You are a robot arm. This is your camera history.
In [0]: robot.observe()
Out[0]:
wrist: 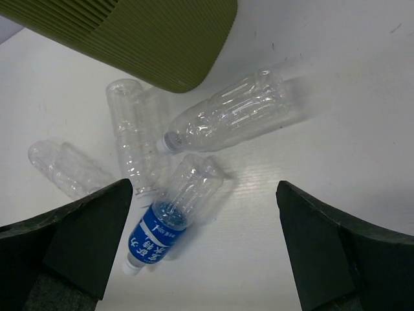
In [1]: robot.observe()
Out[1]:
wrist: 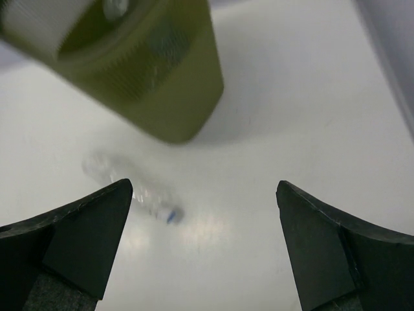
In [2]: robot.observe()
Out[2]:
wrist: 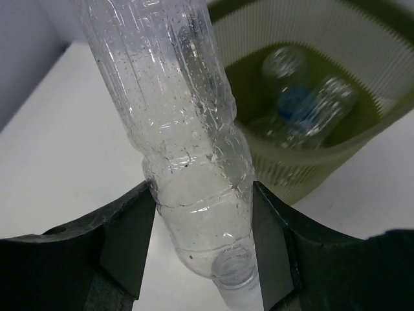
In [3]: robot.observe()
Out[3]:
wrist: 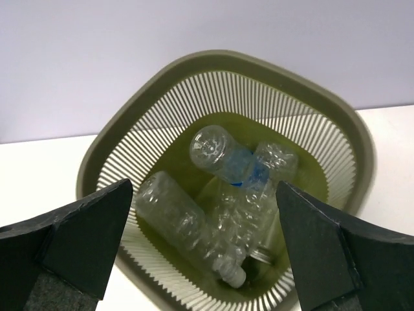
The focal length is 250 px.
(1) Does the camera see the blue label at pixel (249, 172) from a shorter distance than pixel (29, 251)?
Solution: no
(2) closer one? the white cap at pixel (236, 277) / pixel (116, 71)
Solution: The white cap at pixel (236, 277) is closer.
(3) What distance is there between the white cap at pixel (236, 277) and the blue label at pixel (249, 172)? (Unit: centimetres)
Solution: I get 17.0cm.
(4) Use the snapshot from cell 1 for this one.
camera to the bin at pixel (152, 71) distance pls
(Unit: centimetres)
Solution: The camera is 30.7cm from the bin at pixel (152, 71).
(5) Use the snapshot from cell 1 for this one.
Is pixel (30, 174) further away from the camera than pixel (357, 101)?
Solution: yes
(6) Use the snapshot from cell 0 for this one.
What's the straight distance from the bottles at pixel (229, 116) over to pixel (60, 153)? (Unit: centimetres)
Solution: 40.6cm or so.
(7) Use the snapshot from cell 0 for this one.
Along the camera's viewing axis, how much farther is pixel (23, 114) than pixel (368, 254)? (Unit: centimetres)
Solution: 56.3cm.
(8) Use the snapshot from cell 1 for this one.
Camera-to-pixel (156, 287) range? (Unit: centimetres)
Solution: I'd say 44.1cm.
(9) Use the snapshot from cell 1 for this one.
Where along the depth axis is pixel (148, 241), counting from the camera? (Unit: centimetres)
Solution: Somewhere near 46.6cm.
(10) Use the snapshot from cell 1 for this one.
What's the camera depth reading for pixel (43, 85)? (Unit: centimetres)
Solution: About 63.9cm from the camera.
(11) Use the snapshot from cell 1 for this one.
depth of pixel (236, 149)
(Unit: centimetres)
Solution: It's 48.3cm away.
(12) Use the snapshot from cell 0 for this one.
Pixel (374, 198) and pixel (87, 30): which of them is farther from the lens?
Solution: The more distant is pixel (374, 198).
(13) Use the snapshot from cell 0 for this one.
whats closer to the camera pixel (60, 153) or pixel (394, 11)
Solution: Pixel (394, 11) is closer to the camera.
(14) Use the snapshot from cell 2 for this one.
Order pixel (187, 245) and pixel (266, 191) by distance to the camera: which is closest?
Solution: I'd say pixel (266, 191).
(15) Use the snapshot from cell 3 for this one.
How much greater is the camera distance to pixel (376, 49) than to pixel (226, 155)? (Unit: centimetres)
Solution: My estimate is 6.8cm.
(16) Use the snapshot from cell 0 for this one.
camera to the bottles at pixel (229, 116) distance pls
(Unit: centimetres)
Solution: Somewhere near 32.0cm.
